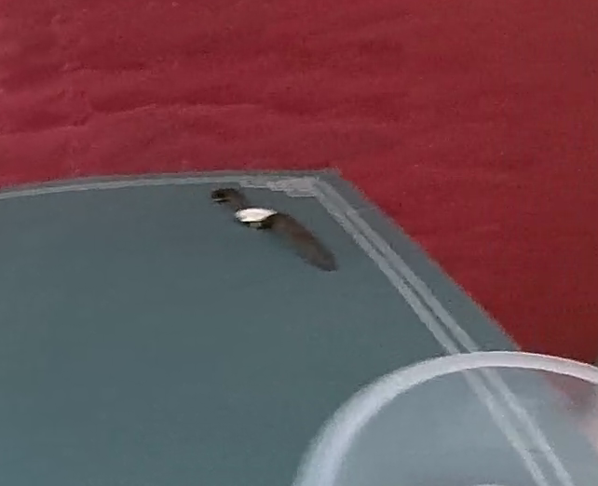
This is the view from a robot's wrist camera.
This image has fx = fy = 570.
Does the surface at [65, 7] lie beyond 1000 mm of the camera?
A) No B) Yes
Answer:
A
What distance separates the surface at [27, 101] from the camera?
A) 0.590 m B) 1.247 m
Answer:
A
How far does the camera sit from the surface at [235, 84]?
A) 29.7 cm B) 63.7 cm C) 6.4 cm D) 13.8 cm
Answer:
B
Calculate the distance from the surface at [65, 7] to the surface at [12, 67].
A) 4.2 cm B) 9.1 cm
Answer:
B
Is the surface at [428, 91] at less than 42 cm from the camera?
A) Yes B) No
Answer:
B
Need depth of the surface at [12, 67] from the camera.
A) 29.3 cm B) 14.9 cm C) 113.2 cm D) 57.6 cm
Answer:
D
